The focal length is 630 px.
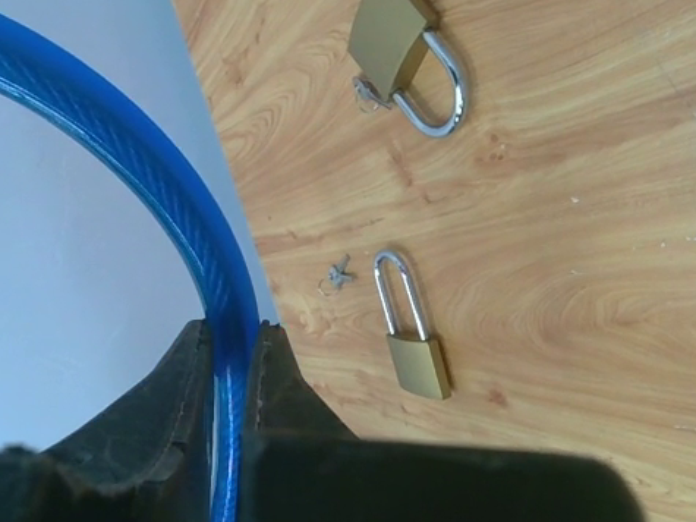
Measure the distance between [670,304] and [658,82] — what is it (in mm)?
100

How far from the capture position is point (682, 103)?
27.5 centimetres

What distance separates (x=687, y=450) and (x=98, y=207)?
0.630m

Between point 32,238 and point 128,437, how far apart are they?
703mm

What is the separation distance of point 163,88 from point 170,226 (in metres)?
0.715

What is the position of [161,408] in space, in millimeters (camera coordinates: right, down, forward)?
(-27, 21, 88)

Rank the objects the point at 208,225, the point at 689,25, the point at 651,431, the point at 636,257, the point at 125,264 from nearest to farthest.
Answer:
the point at 208,225
the point at 689,25
the point at 636,257
the point at 651,431
the point at 125,264

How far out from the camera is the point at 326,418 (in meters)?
0.089

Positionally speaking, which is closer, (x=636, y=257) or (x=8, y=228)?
(x=636, y=257)

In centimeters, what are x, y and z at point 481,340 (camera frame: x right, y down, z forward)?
(8.6, 5.3, 43.6)

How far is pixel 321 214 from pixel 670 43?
1.103ft

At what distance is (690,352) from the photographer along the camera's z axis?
0.310 m

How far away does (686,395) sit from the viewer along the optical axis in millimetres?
320

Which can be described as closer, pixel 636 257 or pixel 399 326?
pixel 636 257

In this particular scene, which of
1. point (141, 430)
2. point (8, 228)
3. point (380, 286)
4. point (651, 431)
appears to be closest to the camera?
point (141, 430)

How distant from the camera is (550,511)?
1.34 inches

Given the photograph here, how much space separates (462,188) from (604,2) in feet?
0.453

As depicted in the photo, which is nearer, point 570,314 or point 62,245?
point 570,314

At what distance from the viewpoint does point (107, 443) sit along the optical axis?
7.3 centimetres

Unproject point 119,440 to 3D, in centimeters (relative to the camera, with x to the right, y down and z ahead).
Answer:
(-2.9, 2.3, 7.5)

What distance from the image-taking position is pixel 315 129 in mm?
526

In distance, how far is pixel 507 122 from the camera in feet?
1.162

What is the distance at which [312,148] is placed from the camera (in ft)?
1.768
